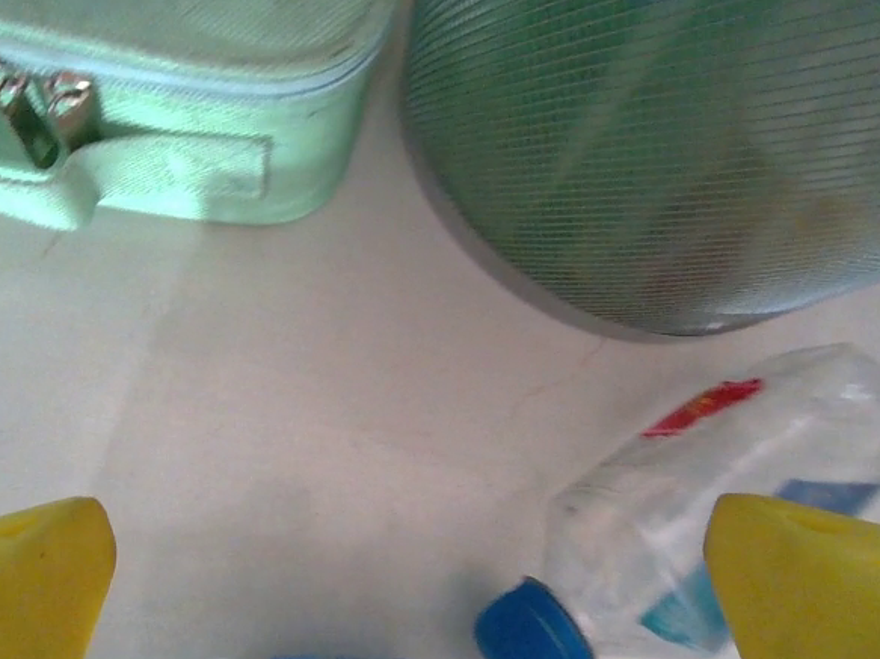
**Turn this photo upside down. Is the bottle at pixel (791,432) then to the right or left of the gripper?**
left

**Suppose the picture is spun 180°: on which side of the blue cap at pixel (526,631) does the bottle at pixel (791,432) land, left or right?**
left

